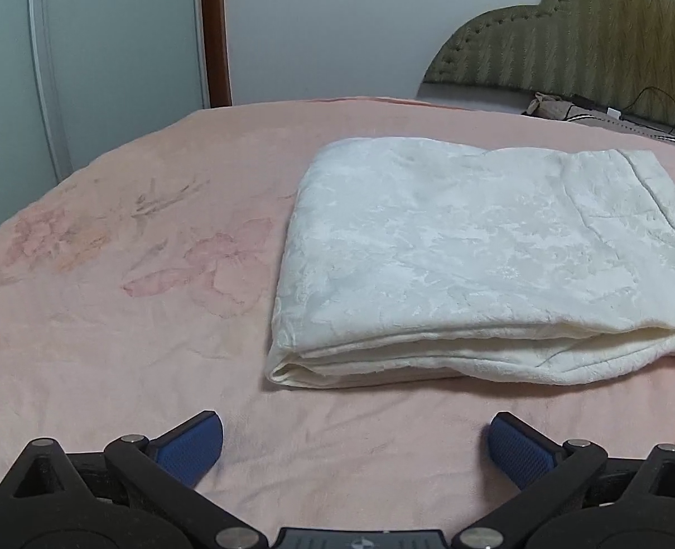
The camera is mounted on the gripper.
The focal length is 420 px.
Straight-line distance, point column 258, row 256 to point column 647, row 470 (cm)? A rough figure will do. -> 21 cm
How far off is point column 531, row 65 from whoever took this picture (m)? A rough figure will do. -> 1.18 m
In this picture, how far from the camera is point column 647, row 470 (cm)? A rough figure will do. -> 7 cm
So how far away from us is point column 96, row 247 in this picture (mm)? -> 248 mm
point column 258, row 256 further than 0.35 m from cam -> Nope
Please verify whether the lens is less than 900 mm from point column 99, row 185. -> Yep
